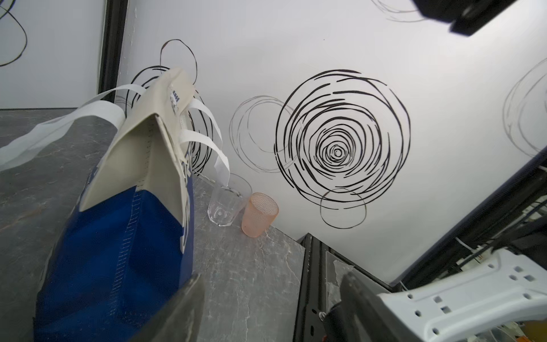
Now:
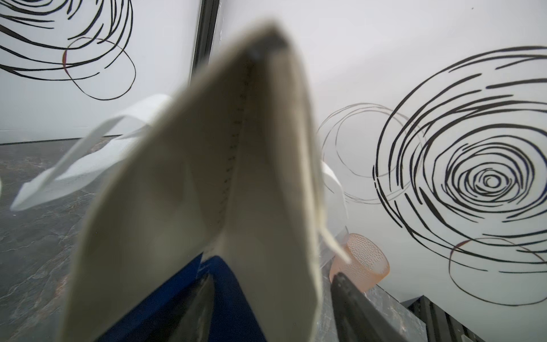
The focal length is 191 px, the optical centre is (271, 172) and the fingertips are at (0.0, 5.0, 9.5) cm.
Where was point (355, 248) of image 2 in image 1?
[256, 201]
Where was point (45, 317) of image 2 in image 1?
out of view
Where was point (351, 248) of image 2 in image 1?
[253, 201]
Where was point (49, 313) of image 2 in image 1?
out of view
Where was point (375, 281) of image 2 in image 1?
[269, 221]
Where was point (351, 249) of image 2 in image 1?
[253, 202]
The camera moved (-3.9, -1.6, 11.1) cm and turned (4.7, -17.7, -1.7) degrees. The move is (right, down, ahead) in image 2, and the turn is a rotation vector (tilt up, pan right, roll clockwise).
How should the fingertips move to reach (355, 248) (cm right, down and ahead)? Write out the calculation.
In image 1: (256, 201)
Lens distortion: small
With the camera's turn undone = (256, 201) rotated by (-4.7, 17.7, 1.7) degrees = (315, 219)
Shift in x = 315 - 355 = -40 px
Pixels from centre = 315 - 271 = 44 px
Depth = (focal length · move right - pixels from centre · move ahead) / shift = (191 · (-3.9) - 44 · 11.1) / (-40) = (-744.9 - 488.4) / (-40) = -1233.3 / (-40) = 30.8 cm
Right of the camera ≈ 13.5 cm
Down from the camera ≈ 11.4 cm
From the fingertips = (right, down, depth) - fingertips = (13.5, 11.4, 30.8) - (0.0, 5.0, 9.5) = (13.5, 6.4, 21.3) cm
If I closed now, would that point be between the fingertips? no
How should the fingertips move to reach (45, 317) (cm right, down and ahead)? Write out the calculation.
In image 1: out of view, so can't triangulate
Estimated depth ≈ 18.3 cm
Right of the camera ≈ -21.8 cm
Down from the camera ≈ 13.0 cm
From the fingertips = (right, down, depth) - fingertips = (-21.8, 13.0, 18.3) - (0.0, 5.0, 9.5) = (-21.8, 8.0, 8.8) cm
If I closed now, would that point be between the fingertips? no
